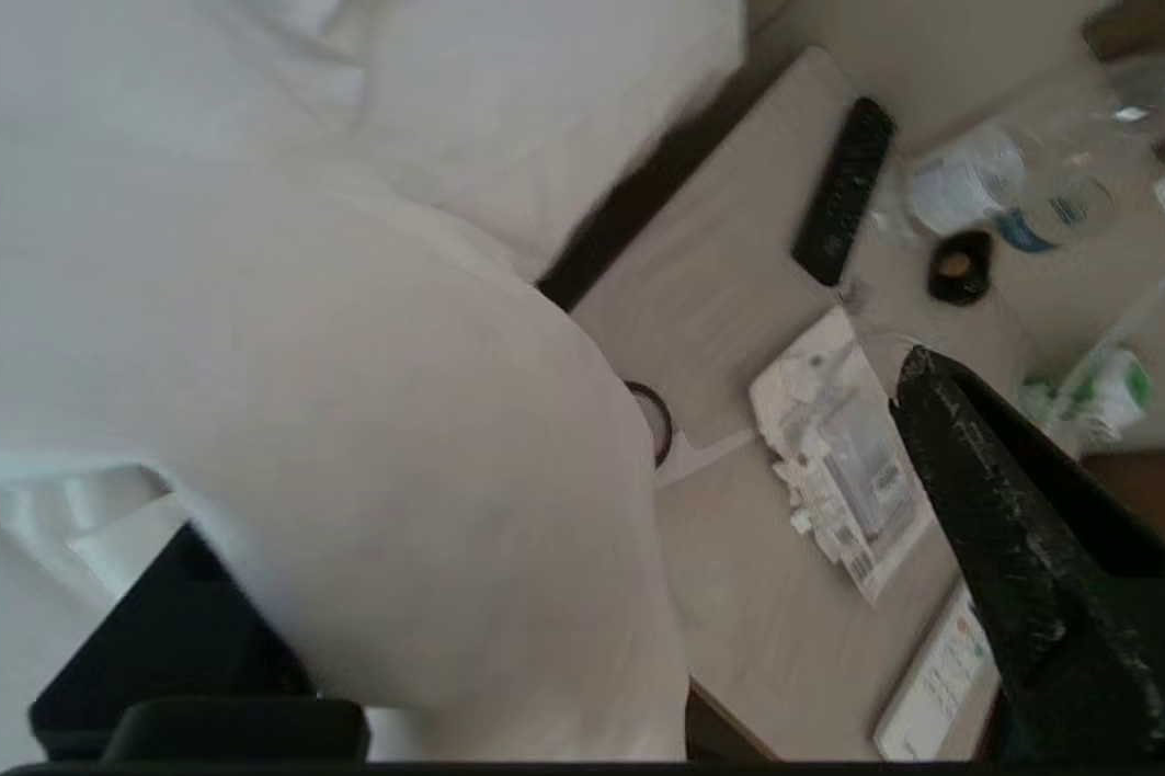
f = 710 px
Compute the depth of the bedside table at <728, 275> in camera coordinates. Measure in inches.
About 19.0 in
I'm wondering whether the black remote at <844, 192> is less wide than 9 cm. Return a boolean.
True
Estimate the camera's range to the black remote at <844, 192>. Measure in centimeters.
About 53.6 cm
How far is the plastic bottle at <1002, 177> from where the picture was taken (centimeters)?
About 49.5 cm
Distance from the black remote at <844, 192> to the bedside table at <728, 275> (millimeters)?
About 134 mm
